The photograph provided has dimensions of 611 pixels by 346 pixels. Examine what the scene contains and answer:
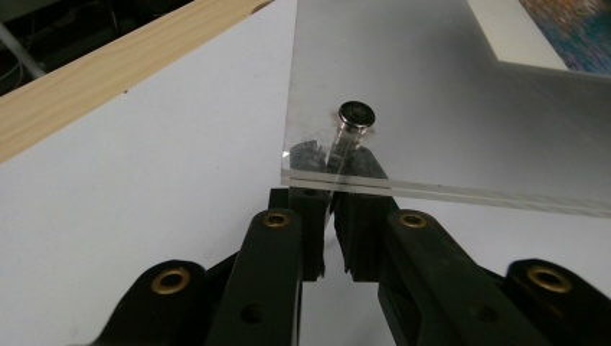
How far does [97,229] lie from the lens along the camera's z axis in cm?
13.9

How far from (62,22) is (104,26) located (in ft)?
0.628

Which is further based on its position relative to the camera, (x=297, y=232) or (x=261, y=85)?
(x=261, y=85)

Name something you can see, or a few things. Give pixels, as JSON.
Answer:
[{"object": "small round silver-capped stud", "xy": [355, 114]}]

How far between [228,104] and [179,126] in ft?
0.098

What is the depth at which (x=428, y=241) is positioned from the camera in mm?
67

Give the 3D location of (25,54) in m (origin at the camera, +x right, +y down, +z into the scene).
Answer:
(-0.994, -0.423, 1.102)

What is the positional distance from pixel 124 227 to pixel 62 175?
0.053 metres

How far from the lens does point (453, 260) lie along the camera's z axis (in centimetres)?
6.1

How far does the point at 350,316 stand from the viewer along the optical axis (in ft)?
0.370

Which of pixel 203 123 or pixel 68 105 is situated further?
pixel 68 105

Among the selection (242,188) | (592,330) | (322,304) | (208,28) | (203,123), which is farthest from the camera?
(208,28)

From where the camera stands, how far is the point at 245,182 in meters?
0.150

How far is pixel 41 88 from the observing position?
23.5 centimetres

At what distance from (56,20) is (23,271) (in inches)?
68.61

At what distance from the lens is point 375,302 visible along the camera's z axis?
0.115 meters

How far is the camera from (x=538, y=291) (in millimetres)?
54

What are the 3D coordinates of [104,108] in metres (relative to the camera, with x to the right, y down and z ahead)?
(-0.121, -0.039, 0.187)
